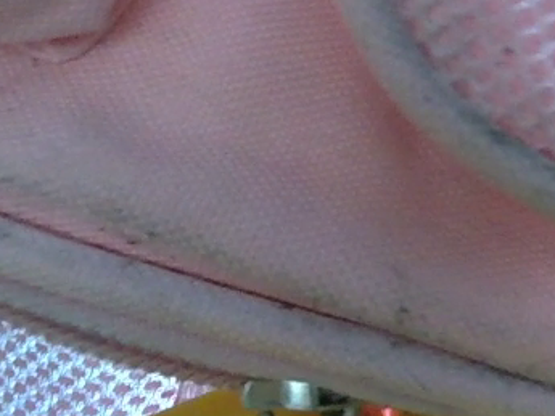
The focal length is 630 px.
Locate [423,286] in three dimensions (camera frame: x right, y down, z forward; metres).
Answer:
(0.015, 0.008, 0.063)

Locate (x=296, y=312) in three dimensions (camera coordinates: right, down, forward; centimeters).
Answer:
(0.2, 1.0, 6.3)

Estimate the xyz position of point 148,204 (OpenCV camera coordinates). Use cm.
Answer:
(-1.2, 0.0, 6.3)

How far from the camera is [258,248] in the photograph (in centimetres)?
6.3

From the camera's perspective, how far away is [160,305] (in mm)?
63

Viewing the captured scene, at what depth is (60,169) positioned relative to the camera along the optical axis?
0.06 m

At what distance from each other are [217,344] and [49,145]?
0.085 ft

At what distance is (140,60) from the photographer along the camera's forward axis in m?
0.07

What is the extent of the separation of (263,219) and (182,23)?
0.88 inches

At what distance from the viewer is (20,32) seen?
6.5cm

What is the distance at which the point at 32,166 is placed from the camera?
0.06 m

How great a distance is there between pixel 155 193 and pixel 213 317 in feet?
0.04

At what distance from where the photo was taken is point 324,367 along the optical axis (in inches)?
2.46

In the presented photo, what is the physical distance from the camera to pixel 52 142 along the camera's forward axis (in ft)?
0.21

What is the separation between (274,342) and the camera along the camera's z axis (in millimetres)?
62
